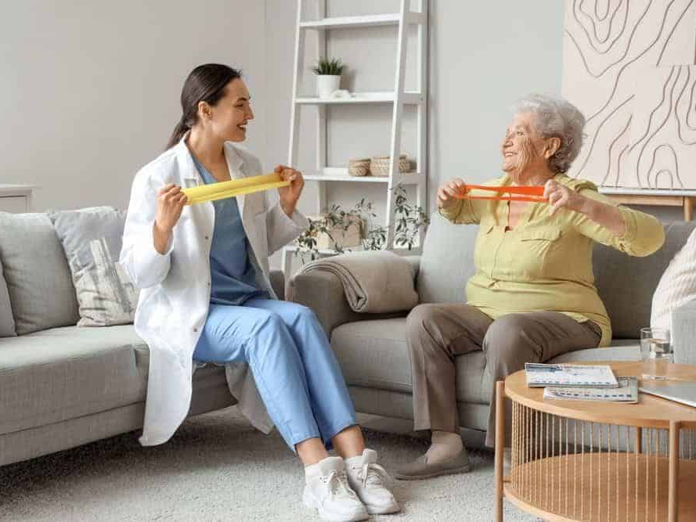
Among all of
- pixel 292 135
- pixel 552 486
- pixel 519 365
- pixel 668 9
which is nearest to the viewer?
pixel 552 486

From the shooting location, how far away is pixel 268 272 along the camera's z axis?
3.57m

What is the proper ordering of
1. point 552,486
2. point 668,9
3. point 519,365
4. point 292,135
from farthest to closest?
point 292,135 → point 668,9 → point 519,365 → point 552,486

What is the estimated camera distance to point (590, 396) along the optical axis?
2306 mm

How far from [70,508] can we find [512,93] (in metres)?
3.39

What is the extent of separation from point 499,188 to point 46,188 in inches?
108

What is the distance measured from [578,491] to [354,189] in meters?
3.79

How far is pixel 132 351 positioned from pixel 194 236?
389mm

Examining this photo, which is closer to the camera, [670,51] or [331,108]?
[670,51]

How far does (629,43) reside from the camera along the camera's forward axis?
4.98m

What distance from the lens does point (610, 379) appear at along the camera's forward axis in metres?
2.40

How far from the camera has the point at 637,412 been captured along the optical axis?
7.19 feet

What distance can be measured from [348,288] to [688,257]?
109 centimetres

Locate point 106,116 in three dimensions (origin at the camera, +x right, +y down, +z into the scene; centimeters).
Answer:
(-125, -75, 548)

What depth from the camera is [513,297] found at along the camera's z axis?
3.30 m

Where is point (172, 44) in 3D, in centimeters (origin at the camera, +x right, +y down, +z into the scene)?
(-96, -118, 580)

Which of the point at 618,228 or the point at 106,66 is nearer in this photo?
the point at 618,228

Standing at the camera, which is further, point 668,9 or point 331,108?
point 331,108

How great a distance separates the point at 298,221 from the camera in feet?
11.5

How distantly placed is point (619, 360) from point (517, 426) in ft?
1.85

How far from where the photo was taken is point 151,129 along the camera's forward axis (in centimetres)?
572

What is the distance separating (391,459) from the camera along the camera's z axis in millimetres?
3426

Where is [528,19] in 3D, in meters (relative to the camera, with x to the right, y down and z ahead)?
(0.91, -1.22, 5.37)
